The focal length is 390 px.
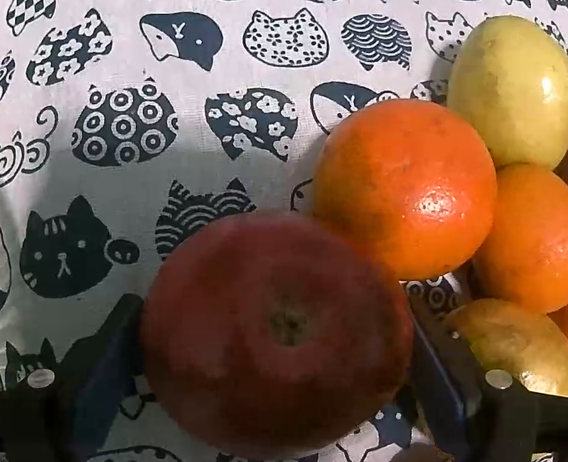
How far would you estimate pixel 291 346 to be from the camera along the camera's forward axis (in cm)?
7.6

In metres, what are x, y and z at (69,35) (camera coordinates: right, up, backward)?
(-0.093, 0.083, -0.135)

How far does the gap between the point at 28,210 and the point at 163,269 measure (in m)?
0.075

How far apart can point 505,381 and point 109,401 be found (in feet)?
0.284

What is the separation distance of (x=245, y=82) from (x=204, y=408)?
0.129 m

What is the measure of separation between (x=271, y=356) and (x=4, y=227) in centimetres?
11.8

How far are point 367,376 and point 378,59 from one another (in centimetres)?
15.4

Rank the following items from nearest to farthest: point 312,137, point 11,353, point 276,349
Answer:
point 276,349 → point 11,353 → point 312,137

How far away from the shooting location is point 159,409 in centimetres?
11.6

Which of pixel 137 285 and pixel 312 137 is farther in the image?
pixel 312 137

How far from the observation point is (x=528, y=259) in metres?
0.121

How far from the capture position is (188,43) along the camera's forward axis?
0.155m

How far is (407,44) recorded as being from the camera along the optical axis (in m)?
0.182

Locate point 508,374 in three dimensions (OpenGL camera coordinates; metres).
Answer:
(0.049, -0.033, -0.072)

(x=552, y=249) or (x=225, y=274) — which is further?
(x=552, y=249)

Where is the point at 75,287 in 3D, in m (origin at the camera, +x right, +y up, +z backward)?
(-0.070, -0.020, -0.119)

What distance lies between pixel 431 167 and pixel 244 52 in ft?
0.326

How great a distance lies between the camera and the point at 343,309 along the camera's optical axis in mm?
82

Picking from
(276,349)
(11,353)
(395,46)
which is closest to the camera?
(276,349)

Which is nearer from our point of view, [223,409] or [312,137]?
[223,409]

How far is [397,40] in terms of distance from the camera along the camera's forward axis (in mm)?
181

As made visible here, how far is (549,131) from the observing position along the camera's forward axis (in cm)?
13.4

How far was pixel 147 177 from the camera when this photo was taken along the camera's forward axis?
13.1 centimetres
